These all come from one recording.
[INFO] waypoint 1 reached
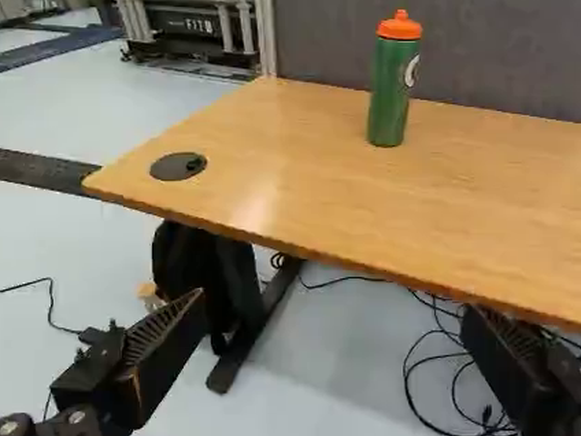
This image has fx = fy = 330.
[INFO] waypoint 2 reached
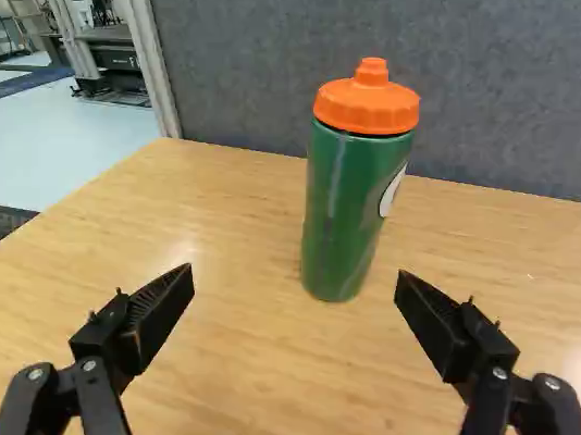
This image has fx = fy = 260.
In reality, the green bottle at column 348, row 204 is 0.066 m wide.
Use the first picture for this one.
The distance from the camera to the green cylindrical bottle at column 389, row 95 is 0.565 m.
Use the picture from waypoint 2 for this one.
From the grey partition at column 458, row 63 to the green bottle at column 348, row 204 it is 0.351 m.
